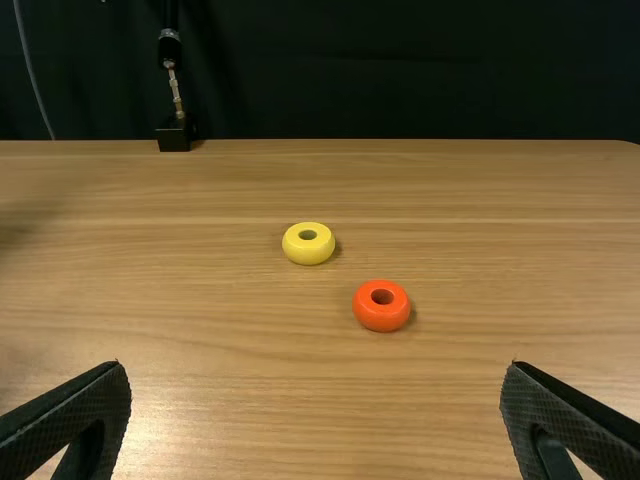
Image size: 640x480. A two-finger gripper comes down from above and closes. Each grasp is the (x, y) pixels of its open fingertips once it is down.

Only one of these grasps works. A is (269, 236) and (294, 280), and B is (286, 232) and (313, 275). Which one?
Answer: B

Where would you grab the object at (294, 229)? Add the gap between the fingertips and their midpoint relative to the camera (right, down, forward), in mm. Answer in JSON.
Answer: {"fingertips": [[271, 250], [344, 248]], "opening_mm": 69, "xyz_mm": [-5, 8, 367]}

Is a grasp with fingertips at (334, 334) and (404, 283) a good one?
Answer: Yes

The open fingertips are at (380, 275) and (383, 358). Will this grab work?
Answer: Yes

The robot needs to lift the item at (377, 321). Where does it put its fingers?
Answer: [[339, 306], [422, 319]]

